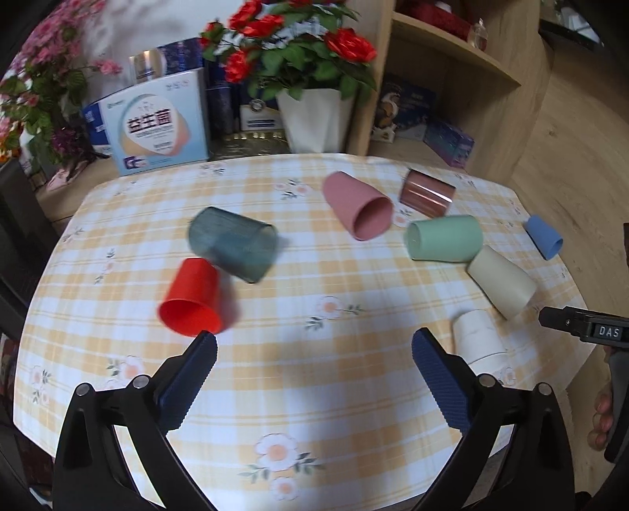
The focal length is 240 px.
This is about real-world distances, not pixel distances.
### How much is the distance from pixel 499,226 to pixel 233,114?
About 757 millimetres.

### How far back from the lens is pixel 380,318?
About 265 millimetres.

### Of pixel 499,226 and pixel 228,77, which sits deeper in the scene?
Pixel 499,226.

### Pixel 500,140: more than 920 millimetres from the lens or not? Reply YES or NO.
NO.

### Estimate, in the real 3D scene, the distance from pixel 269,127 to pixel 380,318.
About 650 millimetres.

